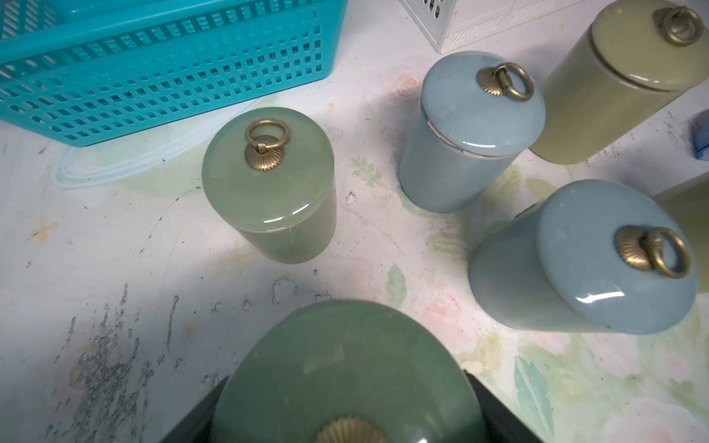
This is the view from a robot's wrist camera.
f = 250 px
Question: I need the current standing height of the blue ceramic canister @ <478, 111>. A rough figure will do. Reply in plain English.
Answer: The blue ceramic canister @ <478, 111> stands 10 centimeters high.

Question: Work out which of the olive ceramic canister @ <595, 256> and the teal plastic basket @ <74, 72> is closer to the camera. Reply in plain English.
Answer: Of the teal plastic basket @ <74, 72> and the olive ceramic canister @ <595, 256>, the one nearer the lens is the olive ceramic canister.

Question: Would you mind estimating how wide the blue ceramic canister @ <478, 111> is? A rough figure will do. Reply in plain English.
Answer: The breadth of the blue ceramic canister @ <478, 111> is about 7 centimeters.

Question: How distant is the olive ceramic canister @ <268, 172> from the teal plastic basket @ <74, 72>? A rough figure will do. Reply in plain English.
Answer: The distance of the teal plastic basket @ <74, 72> from the olive ceramic canister @ <268, 172> is about 18 centimeters.

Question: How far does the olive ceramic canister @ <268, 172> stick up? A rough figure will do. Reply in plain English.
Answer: As it sits, the olive ceramic canister @ <268, 172> is 10 centimeters tall.

